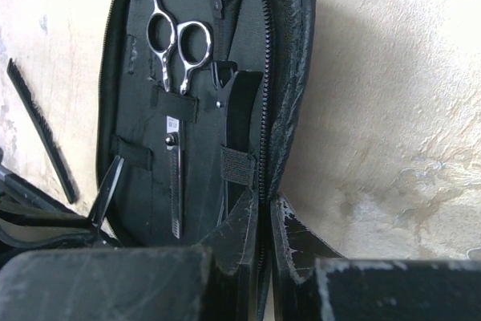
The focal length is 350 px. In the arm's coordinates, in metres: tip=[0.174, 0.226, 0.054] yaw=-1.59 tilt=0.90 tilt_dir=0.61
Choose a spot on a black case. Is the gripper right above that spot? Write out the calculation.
Black case: pixel (131, 102)
Going straight down, the gripper lands at: (317, 182)
Offset right in the picture ~ -0.140 m
Offset up in the picture ~ 0.041 m
Picture right, in the arm's axes = (cos(yaw), sin(yaw)) = (cos(-1.59), sin(-1.59)) = (-0.019, -1.000)
Picture up, in the arm's axes = (-sin(yaw), cos(yaw)) = (1.000, -0.019)
Move = offset right * picture right + offset up * picture up = -0.140 * (-0.019, -1.000) + 0.041 * (1.000, -0.019) = (0.044, 0.139) m
Goal = tip + move = (0.174, 0.226) + (0.044, 0.139) = (0.218, 0.365) m
Length of the move = sqrt(0.044**2 + 0.139**2) = 0.146 m
Lined up (within 0.02 m)? 0.146 >= 0.02, so no
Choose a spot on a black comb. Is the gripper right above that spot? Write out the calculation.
Black comb: pixel (38, 120)
Going straight down, the gripper lands at: (317, 182)
Offset right in the picture ~ -0.315 m
Offset up in the picture ~ 0.020 m
Picture right, in the arm's axes = (cos(yaw), sin(yaw)) = (cos(-1.59), sin(-1.59)) = (-0.019, -1.000)
Picture up, in the arm's axes = (-sin(yaw), cos(yaw)) = (1.000, -0.019)
Move = offset right * picture right + offset up * picture up = -0.315 * (-0.019, -1.000) + 0.020 * (1.000, -0.019) = (0.026, 0.315) m
Goal = tip + move = (0.174, 0.226) + (0.026, 0.315) = (0.200, 0.541) m
Length of the move = sqrt(0.026**2 + 0.315**2) = 0.316 m
Lined up (within 0.02 m)? 0.316 >= 0.02, so no
